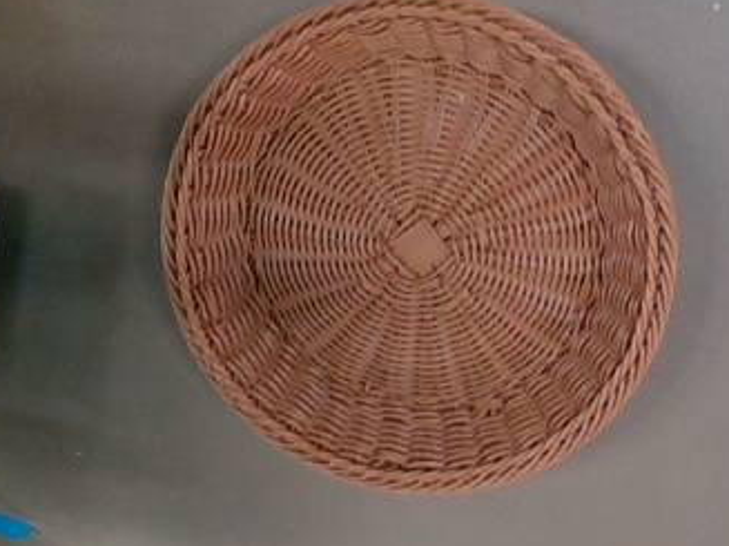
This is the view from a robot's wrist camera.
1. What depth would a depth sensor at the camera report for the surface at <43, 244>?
59.7 centimeters
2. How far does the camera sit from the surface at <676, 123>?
48.7 centimeters
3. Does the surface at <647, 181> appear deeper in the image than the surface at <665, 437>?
No
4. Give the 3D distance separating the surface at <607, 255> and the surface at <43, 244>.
36.9 centimeters
